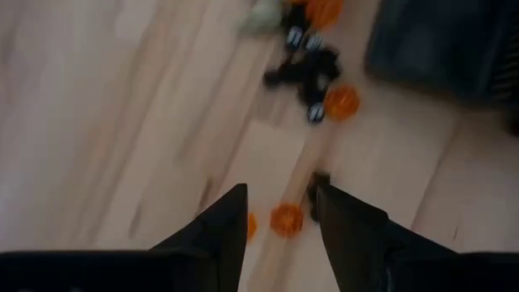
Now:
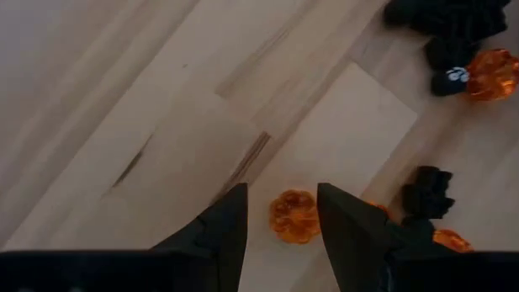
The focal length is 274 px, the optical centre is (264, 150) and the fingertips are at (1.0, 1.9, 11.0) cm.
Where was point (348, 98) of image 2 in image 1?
[256, 142]
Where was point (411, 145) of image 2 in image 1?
[306, 158]
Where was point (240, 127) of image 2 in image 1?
[194, 178]
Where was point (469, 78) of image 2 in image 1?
[325, 109]
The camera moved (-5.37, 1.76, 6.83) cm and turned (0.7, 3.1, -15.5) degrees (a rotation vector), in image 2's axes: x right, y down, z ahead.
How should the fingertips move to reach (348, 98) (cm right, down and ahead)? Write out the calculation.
In image 1: (256, 142)
Lens distortion: small
With the camera's turn undone = (256, 142) rotated by (-0.7, -3.1, 15.5) degrees = (243, 141)
Parallax in x = 243 - 348 = -105 px
Pixels from centre = 243 - 264 = -21 px
Depth = (focal length * move right - pixels from centre * move ahead) / parallax = (274 * (-5.37) - (-21) * 6.83) / (-105) = (-1471.38 - (-143.43)) / (-105) = -1327.95 / (-105) = 12.6 cm
Right of the camera = (x - centre x) * depth / focal length = (348 - 264) * 12.6 / 274 = 3.9 cm
Down from the camera = (y - centre y) * depth / focal length = (98 - 150) * 12.6 / 274 = -2.4 cm
Offset = (right, down, depth) - fingertips = (3.9, -2.4, 12.6) - (1.0, 1.9, 11.0) = (2.9, -4.3, 1.6) cm
Would the fingertips close on that exact spot? no
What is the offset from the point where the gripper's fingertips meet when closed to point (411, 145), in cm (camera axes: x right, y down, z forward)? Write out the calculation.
In image 1: (306, 158)
Lens distortion: small
With the camera's turn undone = (306, 158) rotated by (-0.7, -3.1, 15.5) degrees = (287, 170)
Parallax in x = 287 - 411 = -124 px
Pixels from centre = 287 - 264 = 23 px
Depth = (focal length * move right - pixels from centre * move ahead) / parallax = (274 * (-5.37) - 23 * 6.83) / (-124) = (-1471.38 - 157.09) / (-124) = -1628.47 / (-124) = 13.1 cm
Right of the camera = (x - centre x) * depth / focal length = (411 - 264) * 13.1 / 274 = 7.0 cm
Down from the camera = (y - centre y) * depth / focal length = (145 - 150) * 13.1 / 274 = -0.2 cm
Offset = (right, down, depth) - fingertips = (7.0, -0.2, 13.1) - (1.0, 1.9, 11.0) = (6.0, -2.1, 2.1) cm
Would the fingertips close on that exact spot? no
